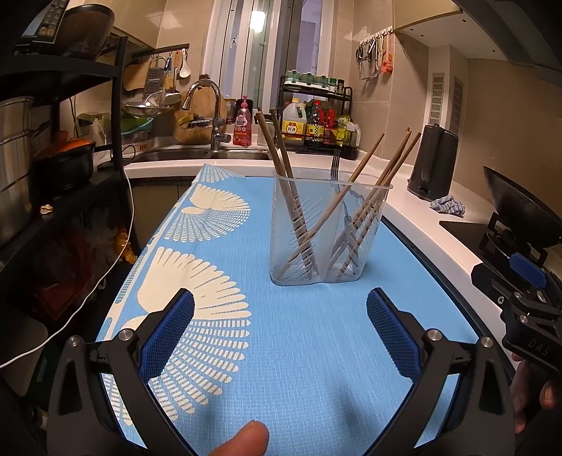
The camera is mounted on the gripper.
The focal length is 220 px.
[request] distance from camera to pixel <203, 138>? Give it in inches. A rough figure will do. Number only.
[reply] 41
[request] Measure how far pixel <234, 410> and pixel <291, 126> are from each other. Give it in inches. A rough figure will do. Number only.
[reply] 43
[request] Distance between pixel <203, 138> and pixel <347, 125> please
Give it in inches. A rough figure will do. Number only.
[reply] 30
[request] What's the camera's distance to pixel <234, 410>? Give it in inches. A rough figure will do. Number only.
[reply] 5
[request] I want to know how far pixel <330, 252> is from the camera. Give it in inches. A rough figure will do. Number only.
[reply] 11
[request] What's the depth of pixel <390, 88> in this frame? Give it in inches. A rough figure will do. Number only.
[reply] 27
